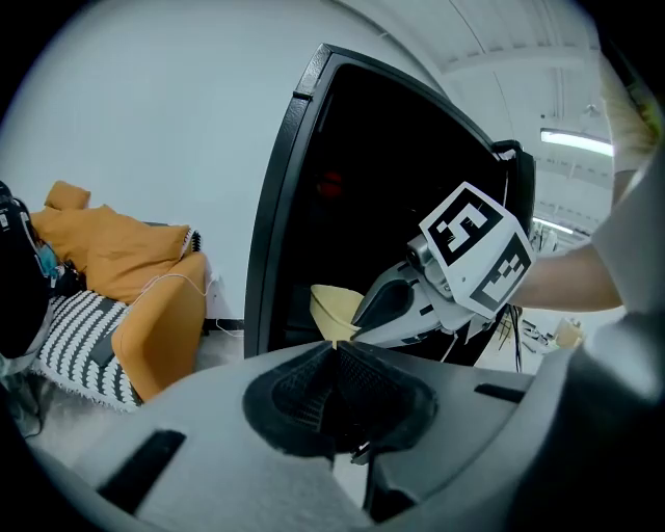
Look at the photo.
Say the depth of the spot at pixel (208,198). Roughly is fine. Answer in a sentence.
Relative to the camera, the spot at pixel (208,198) sits at a depth of 620 millimeters.

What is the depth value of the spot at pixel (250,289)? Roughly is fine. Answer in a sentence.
The distance between the lens and the spot at pixel (250,289) is 167 millimeters.

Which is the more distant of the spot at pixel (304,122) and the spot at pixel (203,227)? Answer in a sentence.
For the spot at pixel (304,122) versus the spot at pixel (203,227), the deeper object is the spot at pixel (203,227).

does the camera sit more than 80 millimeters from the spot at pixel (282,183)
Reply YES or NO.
YES

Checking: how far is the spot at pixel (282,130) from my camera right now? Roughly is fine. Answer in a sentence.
The range from the camera to the spot at pixel (282,130) is 129 millimeters.

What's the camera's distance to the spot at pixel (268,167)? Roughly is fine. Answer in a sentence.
The estimated depth of the spot at pixel (268,167) from the camera is 139 millimeters.

